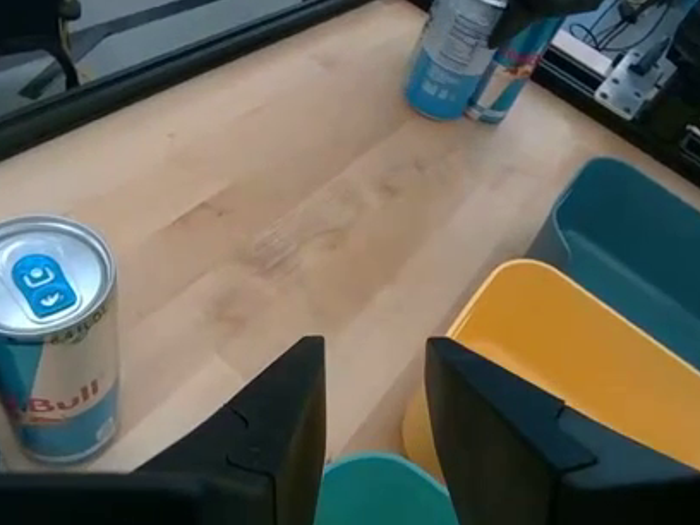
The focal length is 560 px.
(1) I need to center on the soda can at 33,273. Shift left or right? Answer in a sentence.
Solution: To center on the soda can at 33,273, the arm must translate left.
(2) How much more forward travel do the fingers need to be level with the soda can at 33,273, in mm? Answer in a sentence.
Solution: Measured along the approach axis, the fingertips are short of the soda can at 33,273 by 84 millimetres.
